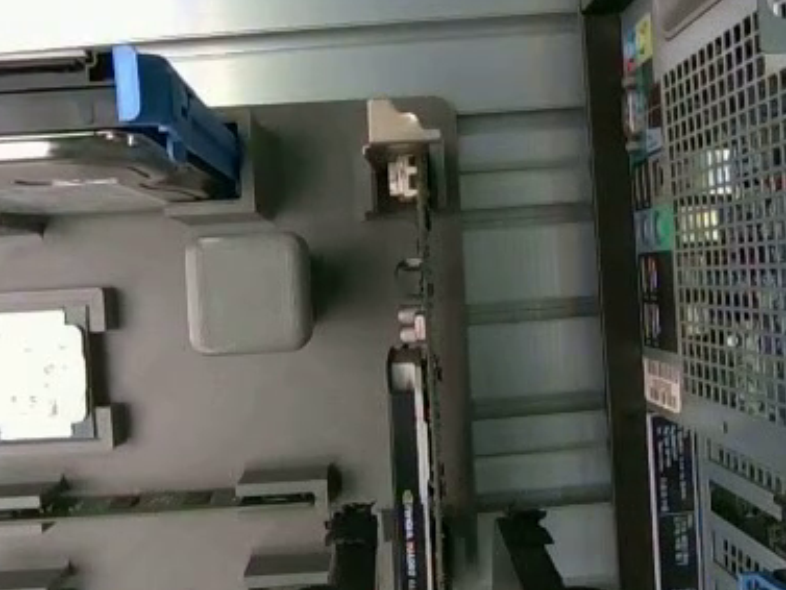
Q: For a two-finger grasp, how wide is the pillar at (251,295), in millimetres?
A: 30 millimetres
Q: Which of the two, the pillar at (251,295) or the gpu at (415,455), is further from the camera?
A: The gpu
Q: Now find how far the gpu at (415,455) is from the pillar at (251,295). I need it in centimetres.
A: 9.2 centimetres
